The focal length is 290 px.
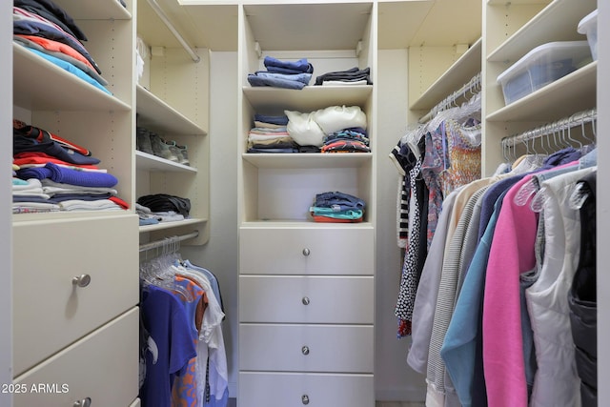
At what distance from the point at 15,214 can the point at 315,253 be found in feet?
3.29

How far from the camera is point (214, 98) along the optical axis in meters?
1.85

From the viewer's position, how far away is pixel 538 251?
689 mm

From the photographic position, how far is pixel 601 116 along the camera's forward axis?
16.0 inches

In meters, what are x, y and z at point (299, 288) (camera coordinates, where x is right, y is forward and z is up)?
(-0.02, 1.35, -0.39)

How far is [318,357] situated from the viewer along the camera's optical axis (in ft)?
4.43

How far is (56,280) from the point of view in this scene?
66 cm

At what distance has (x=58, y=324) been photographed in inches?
26.1

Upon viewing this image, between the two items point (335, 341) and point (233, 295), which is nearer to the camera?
point (335, 341)

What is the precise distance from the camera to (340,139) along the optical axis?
58.1 inches

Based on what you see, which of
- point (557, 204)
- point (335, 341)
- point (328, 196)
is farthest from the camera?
point (328, 196)

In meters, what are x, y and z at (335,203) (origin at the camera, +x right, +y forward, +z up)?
(0.17, 1.55, 0.00)

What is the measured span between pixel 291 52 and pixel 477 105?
115cm

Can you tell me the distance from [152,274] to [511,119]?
5.24 feet

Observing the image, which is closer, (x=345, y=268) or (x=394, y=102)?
(x=345, y=268)

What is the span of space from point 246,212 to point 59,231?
891 mm

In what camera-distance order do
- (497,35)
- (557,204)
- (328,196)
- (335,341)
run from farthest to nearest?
1. (328,196)
2. (335,341)
3. (497,35)
4. (557,204)

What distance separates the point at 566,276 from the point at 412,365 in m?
0.60

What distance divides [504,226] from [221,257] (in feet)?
5.17

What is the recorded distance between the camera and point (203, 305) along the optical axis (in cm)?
129

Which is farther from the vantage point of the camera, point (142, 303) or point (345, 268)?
point (345, 268)

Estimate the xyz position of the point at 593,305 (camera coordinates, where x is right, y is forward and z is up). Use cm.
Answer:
(51, 51, -18)

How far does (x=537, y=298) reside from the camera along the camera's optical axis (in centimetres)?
65
